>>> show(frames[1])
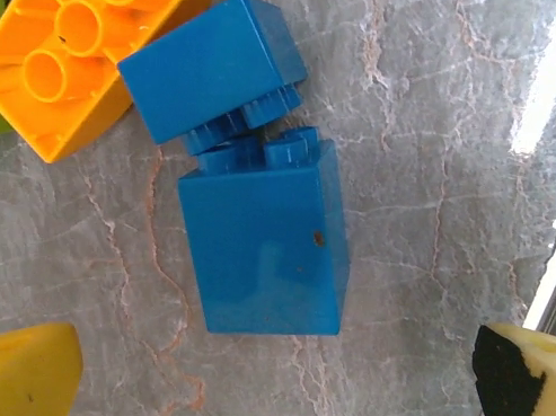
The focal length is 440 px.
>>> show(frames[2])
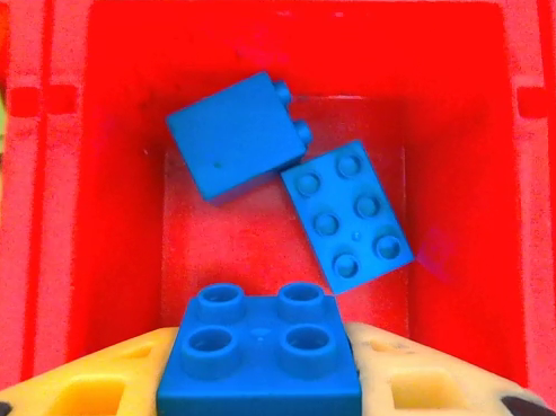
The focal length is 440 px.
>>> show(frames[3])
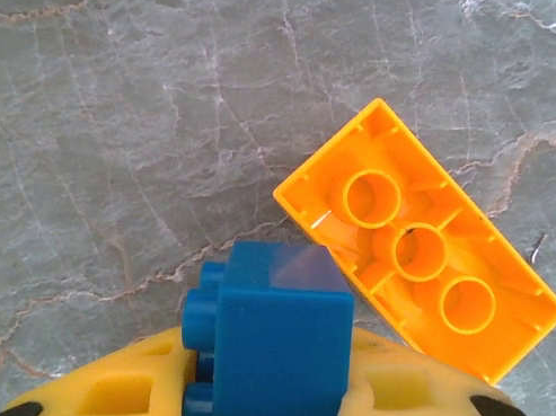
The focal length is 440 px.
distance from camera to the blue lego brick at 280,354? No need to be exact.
0.06 m

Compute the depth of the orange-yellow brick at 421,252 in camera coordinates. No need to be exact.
0.11 m

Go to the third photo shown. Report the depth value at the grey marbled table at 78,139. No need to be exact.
0.11 m

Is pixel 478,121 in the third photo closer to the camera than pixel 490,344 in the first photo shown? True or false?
false

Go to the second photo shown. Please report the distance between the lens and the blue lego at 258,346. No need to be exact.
0.08 m

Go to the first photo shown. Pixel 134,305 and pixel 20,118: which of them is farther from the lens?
pixel 134,305

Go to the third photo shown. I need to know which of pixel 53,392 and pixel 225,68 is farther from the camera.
pixel 225,68

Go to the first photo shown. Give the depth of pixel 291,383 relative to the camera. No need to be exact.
0.14 m

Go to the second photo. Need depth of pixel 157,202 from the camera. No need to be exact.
0.17 m

